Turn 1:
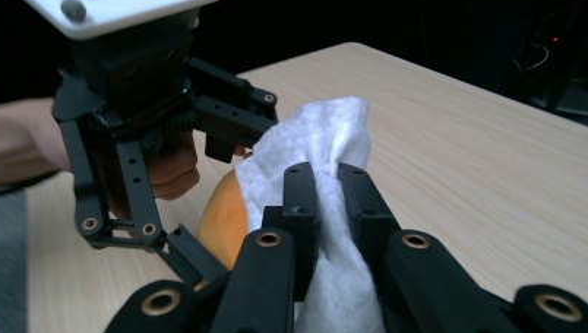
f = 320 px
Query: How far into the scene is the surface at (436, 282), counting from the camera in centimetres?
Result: 5.5 cm.
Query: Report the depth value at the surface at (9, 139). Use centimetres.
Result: 19.2 cm.
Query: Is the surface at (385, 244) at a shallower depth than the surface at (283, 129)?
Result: Yes.
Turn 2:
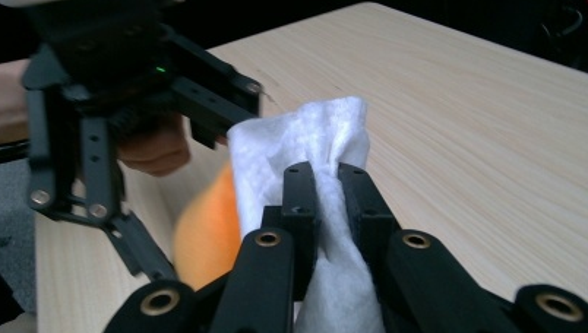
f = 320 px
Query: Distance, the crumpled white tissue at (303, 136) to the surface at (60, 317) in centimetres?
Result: 21.6 cm.
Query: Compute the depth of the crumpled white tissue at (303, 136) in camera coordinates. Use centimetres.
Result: 12.8 cm.
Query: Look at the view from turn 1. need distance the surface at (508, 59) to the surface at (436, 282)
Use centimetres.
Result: 176.3 cm.
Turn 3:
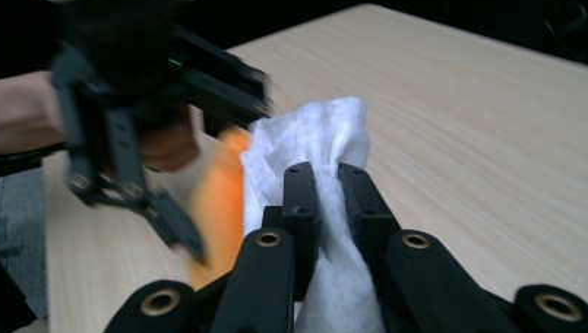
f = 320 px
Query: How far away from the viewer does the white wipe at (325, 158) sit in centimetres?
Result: 11.5 cm.
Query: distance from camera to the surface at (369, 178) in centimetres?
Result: 9.3 cm.
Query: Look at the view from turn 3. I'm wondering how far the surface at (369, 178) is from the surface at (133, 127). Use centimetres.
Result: 12.2 cm.
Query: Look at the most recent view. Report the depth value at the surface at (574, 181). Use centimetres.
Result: 26.4 cm.
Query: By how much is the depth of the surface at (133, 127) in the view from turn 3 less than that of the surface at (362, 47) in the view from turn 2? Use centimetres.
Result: 32.4 cm.
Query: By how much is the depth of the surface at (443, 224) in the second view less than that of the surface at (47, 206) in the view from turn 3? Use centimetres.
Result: 5.4 cm.
